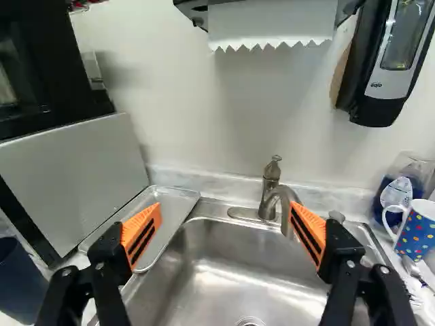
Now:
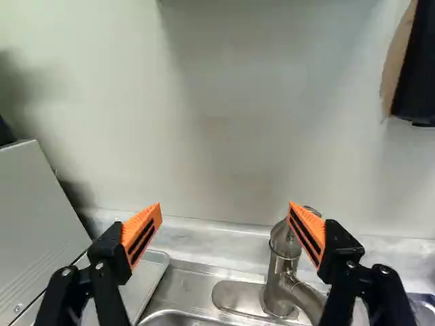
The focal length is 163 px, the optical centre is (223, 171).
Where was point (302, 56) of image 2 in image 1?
[288, 74]
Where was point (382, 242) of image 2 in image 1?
[334, 188]
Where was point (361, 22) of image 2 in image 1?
[319, 58]
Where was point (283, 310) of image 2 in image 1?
[269, 214]
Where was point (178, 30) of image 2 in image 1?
[222, 56]
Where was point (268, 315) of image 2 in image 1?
[260, 220]
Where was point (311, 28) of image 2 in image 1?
[293, 60]
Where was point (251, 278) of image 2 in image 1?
[251, 206]
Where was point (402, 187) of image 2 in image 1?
[344, 152]
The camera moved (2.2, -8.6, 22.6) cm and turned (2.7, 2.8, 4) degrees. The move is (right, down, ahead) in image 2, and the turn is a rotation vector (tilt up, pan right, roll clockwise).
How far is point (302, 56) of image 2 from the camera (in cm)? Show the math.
Same point in image 1: (288, 74)
Lens distortion: small
With the camera's turn undone = (288, 74) rotated by (-2.7, -2.8, -4) degrees = (271, 82)
Parallax in x = 271 - 302 = -31 px
Pixels from centre = 271 - 223 = 48 px
Depth = (focal length · move right - pixels from centre · move ahead) / parallax = (163 · 2.2 - 48 · 22.6) / (-31) = (358.6 - 1084.8) / (-31) = -726.2 / (-31) = 23.4 cm
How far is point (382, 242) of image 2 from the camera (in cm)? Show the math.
Same point in image 1: (334, 188)
Lens distortion: too large to triangulate
Estimated depth ≈ 31.4 cm
